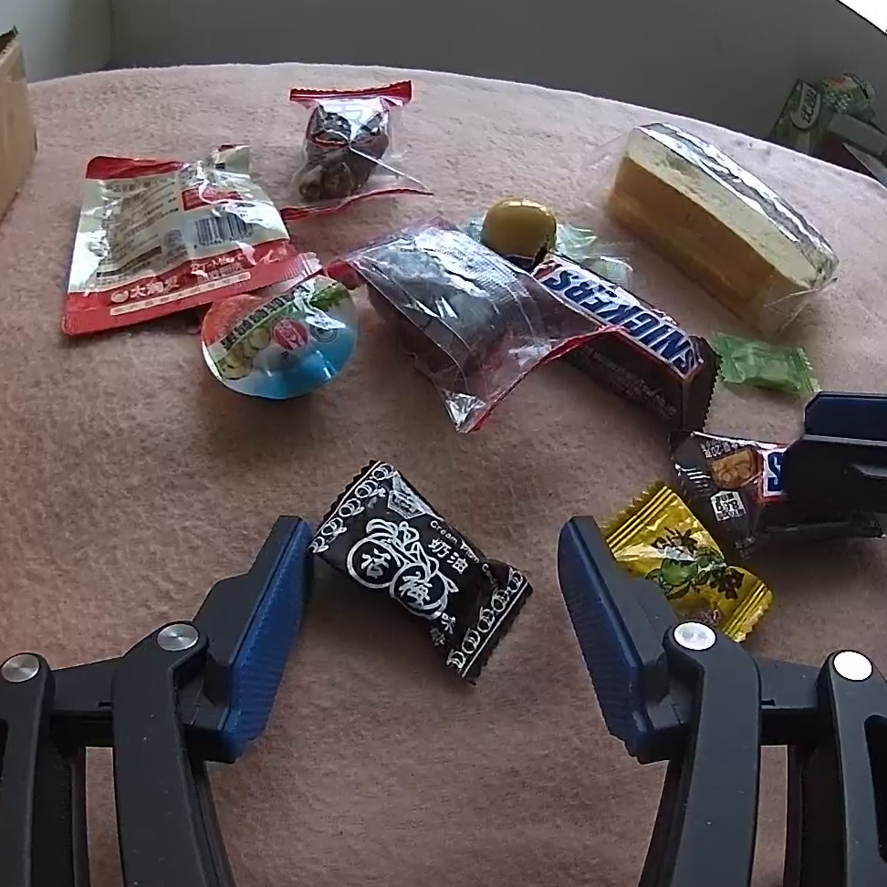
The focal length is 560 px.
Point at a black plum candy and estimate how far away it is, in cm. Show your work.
Pixel: (421, 568)
Edges: (334, 498), (505, 636)
Apparent span = √((505 - 334)² + (636 - 498)²) = 220 px
Actual span ≈ 4.8 cm
Depth = focal length × actual span / apparent span = 560 × 4.8 / 220 = 12.2 cm
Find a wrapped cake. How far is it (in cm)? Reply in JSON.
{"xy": [722, 224], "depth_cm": 20.3}
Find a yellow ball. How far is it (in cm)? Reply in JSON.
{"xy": [518, 224], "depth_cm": 19.9}
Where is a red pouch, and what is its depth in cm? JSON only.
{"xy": [165, 243], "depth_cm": 16.8}
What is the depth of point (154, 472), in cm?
12.4
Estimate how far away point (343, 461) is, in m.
0.14
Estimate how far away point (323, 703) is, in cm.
9.9
